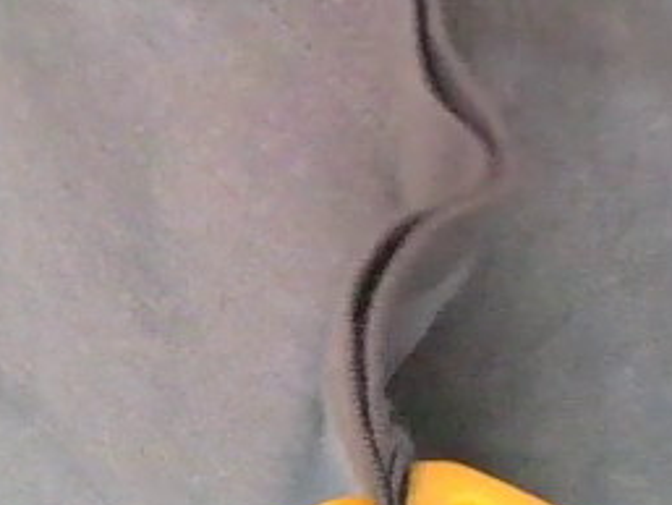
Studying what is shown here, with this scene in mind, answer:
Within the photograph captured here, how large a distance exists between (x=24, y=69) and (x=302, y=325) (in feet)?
0.203

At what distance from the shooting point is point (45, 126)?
0.171 meters

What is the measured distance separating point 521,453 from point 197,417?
5.7 centimetres

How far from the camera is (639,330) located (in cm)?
14.0

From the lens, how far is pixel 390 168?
0.483ft

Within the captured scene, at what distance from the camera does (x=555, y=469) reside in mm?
153

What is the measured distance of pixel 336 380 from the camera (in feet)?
0.518

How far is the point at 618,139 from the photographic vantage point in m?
0.132

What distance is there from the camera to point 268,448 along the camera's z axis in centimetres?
17.5

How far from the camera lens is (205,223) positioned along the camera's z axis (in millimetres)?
164

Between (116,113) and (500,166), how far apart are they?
63 mm

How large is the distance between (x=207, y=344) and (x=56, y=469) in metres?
0.047

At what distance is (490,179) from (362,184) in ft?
0.065

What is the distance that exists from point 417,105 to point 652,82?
32 millimetres

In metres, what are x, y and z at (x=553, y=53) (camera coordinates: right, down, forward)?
(0.028, -0.026, 0.131)

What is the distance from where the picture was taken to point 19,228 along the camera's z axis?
18.2 cm

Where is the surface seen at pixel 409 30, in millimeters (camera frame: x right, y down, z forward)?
(10, -30, 137)

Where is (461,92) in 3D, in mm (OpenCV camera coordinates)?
(17, -22, 137)
